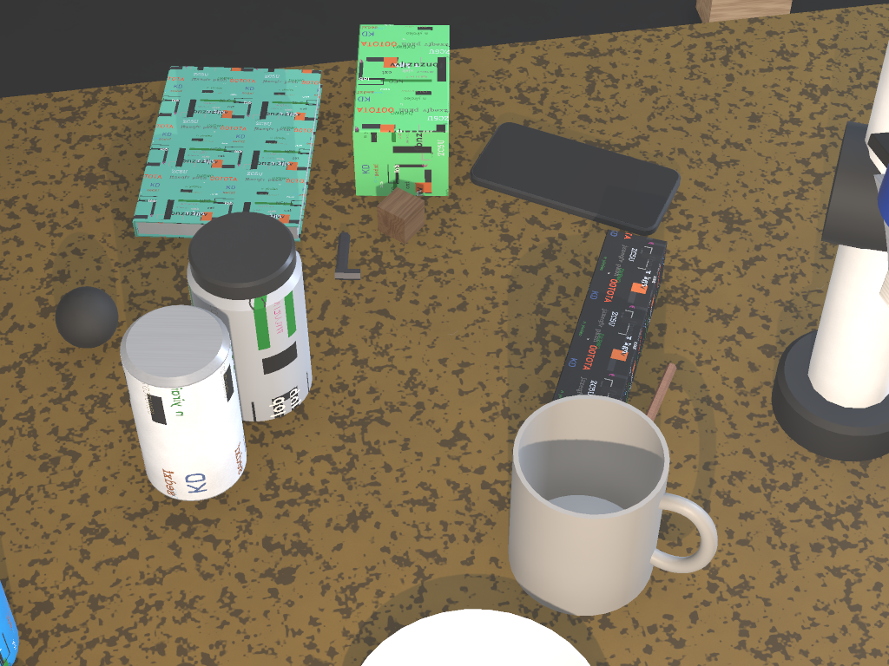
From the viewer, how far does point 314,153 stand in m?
1.303

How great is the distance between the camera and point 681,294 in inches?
47.38

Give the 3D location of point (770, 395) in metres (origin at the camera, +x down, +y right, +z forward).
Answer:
(0.043, 0.221, 1.141)

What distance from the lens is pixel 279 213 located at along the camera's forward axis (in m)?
1.236

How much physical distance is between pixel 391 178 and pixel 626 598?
1.285ft

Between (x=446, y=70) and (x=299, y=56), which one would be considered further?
(x=299, y=56)

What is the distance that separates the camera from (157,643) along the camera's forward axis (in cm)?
101.3

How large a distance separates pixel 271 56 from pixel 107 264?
164.7 cm

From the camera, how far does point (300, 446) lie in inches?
43.79

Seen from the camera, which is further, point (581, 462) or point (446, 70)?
point (446, 70)

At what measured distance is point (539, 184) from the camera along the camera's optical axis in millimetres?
1268

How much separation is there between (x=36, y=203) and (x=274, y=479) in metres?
0.325

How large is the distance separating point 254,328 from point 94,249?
23.7 centimetres

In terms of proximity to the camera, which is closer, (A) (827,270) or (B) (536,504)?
(B) (536,504)

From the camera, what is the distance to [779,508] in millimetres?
1078

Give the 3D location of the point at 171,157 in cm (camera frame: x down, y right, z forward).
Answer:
(-13.3, -20.7, 127.7)

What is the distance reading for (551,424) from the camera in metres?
1.018
